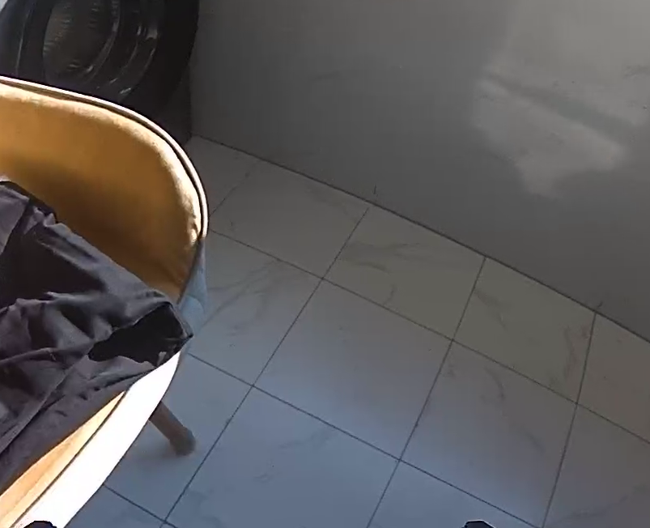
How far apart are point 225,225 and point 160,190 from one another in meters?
0.755

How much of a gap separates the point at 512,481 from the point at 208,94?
114.8cm

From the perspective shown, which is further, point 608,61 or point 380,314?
point 380,314

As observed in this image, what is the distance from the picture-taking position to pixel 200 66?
56.44 inches

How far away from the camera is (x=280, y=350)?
3.926 ft

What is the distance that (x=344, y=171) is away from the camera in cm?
148.9

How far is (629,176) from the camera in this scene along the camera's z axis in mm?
1142

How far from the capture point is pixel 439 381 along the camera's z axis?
1.206m

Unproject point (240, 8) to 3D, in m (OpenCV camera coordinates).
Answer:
(-0.174, -0.586, 1.278)

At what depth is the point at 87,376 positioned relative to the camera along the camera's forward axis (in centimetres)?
57.2

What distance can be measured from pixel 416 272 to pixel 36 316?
96.7 cm

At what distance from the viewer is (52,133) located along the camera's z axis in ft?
2.132

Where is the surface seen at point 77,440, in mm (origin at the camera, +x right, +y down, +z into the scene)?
(-249, 172, 553)

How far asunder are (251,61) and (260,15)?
0.127 m

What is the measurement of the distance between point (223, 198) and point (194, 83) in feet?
1.039

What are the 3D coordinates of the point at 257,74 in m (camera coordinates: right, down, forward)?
(-0.151, -0.455, 1.392)

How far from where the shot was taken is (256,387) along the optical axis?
1.135 metres

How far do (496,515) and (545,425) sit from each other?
239 millimetres

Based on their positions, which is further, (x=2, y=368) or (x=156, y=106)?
(x=156, y=106)

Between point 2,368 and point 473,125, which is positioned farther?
point 473,125

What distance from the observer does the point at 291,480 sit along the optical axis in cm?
102.1

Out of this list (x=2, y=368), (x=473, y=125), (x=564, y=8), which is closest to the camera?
(x=2, y=368)

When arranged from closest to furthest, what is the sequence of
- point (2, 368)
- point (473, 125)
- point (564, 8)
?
1. point (2, 368)
2. point (564, 8)
3. point (473, 125)
